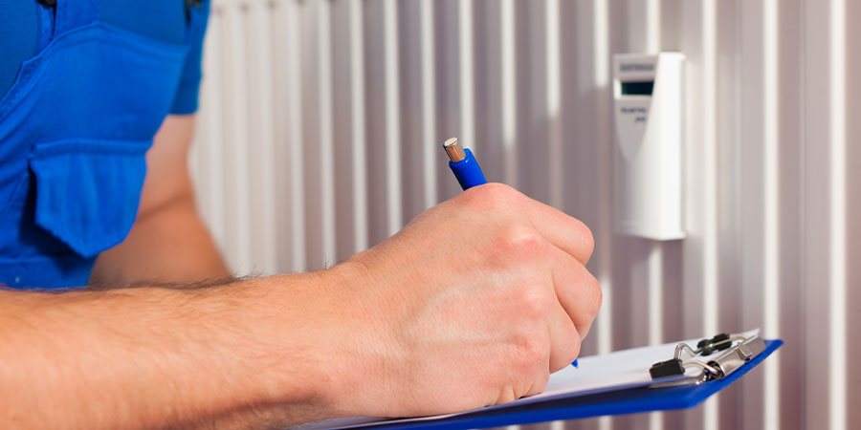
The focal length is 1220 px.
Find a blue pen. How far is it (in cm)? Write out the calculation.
Location: (466, 168)
Edges: (449, 139), (575, 365)
Apparent size = √((575 − 449)² + (365 − 139)²) = 259 px
Physical size ≈ 12.0 cm
Depth = focal length × physical size / apparent size = 1220 × 12.0 / 259 = 56.5 cm
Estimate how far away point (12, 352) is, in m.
0.47
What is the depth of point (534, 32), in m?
0.70
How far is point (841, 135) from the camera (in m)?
0.57
